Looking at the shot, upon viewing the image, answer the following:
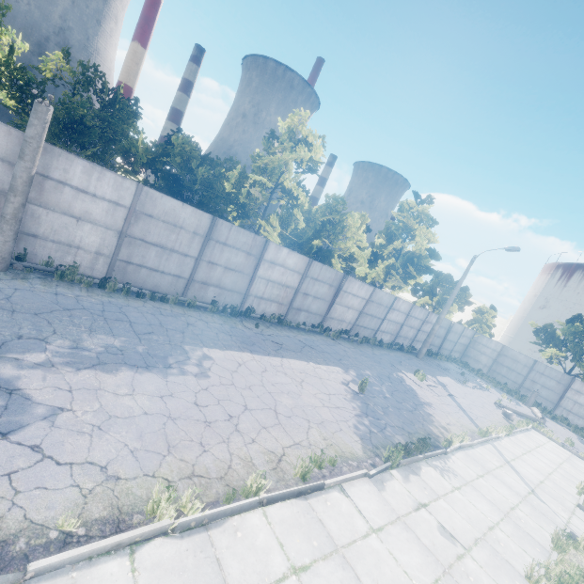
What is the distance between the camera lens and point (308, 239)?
1987 centimetres

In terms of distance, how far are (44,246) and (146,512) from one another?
30.6 feet

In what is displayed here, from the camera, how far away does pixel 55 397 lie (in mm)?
5157

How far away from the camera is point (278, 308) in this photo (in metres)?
16.1

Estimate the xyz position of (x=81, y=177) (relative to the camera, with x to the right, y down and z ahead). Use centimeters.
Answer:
(-662, -361, 941)

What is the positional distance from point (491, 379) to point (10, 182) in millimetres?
35431

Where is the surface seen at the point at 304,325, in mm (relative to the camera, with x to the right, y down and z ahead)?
(685, 1925, 17139)

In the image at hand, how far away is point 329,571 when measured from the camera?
4.40m

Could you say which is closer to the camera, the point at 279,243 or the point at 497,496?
the point at 497,496

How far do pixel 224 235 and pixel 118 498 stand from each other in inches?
407

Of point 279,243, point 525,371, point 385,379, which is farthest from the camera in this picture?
point 525,371

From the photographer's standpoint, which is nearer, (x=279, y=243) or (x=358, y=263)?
(x=279, y=243)

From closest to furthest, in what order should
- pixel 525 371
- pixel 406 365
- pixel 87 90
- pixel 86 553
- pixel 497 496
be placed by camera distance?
pixel 86 553 → pixel 497 496 → pixel 87 90 → pixel 406 365 → pixel 525 371

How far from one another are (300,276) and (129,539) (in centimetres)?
1333

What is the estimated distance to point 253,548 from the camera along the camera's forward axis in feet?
13.9

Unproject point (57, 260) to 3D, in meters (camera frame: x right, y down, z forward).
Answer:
(-7.74, -1.03, 9.88)

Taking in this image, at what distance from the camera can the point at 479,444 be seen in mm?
11997

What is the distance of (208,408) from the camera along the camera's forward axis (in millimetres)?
6692

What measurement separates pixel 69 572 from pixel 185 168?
14.4 metres

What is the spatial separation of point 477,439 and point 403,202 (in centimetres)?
1761

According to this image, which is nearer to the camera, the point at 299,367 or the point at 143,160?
the point at 299,367

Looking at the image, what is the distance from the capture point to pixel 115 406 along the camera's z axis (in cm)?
555

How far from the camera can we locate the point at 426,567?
17.2ft
